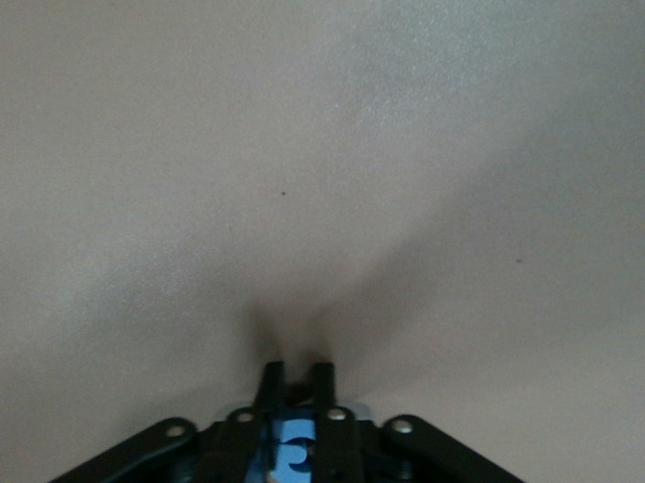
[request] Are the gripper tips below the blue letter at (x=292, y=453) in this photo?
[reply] no
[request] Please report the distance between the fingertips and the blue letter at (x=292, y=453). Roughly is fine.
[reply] 3 centimeters
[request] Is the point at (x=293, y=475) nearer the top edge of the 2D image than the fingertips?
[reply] no
